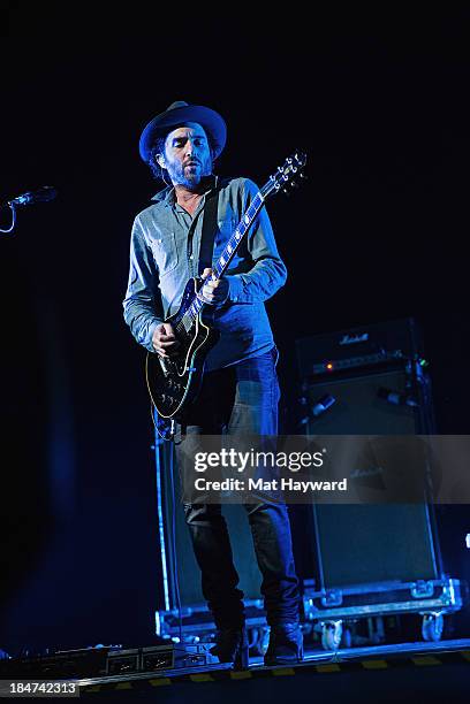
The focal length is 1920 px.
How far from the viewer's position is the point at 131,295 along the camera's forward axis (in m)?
7.86

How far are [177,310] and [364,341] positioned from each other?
10.9 feet

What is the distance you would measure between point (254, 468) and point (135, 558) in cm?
521

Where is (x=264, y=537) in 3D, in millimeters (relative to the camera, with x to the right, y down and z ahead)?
(102, 648, 6680)

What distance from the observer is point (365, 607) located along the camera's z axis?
10.00m

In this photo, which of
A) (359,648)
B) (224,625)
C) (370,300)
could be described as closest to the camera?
(224,625)

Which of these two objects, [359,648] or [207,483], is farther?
[359,648]

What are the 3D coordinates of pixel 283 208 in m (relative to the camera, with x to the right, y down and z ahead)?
(0.30, -0.88, 11.80)

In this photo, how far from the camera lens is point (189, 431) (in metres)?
7.09

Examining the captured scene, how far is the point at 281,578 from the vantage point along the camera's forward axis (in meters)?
6.59

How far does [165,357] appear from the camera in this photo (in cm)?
740

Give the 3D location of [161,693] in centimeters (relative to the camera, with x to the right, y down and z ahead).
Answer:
(-20, 94, 527)

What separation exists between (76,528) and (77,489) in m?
0.24

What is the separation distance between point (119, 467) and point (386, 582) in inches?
101

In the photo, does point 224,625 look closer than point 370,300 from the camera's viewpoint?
Yes

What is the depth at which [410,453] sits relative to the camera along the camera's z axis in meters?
10.1

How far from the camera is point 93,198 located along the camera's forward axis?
12.3m

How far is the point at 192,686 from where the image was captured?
17.4 feet

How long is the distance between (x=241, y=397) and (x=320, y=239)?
4.87 metres

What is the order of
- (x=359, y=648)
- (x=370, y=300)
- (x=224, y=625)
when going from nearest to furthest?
(x=224, y=625)
(x=359, y=648)
(x=370, y=300)

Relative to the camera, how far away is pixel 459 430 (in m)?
10.9

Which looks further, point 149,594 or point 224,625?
point 149,594

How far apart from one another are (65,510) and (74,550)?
0.83ft
